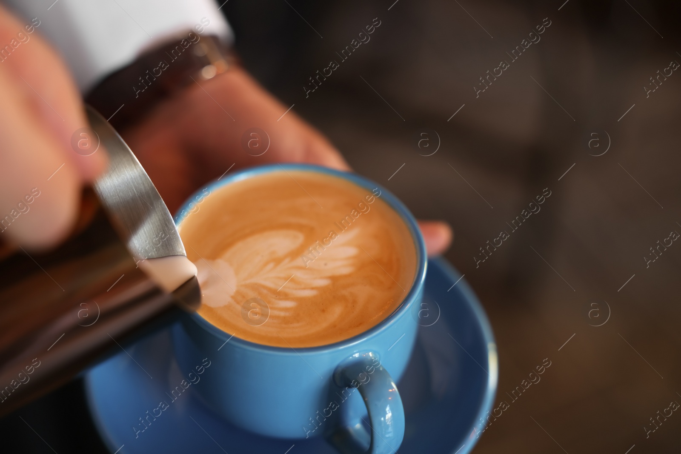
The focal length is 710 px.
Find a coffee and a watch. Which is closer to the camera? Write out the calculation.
Coffee: pixel (299, 258), depth ≈ 23.9 cm
Watch: pixel (158, 78), depth ≈ 32.2 cm
Depths: 23.9 < 32.2
Closer to the camera: coffee
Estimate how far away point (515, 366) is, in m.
0.305
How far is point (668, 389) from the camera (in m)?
0.304
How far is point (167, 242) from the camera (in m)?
0.216
